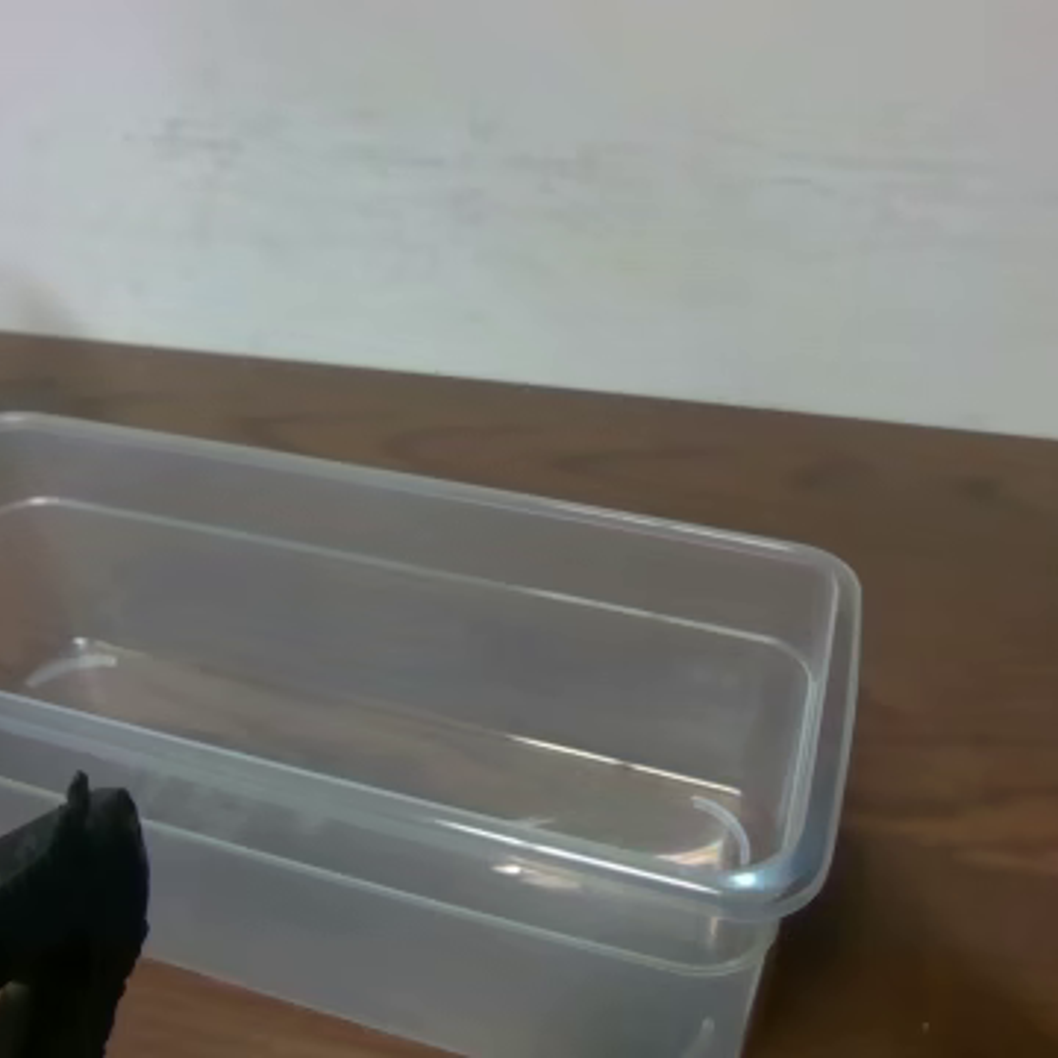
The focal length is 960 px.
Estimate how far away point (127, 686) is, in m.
0.37
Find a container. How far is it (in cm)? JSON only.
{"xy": [462, 706], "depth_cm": 34.9}
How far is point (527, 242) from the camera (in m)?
0.58
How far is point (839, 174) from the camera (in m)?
0.53
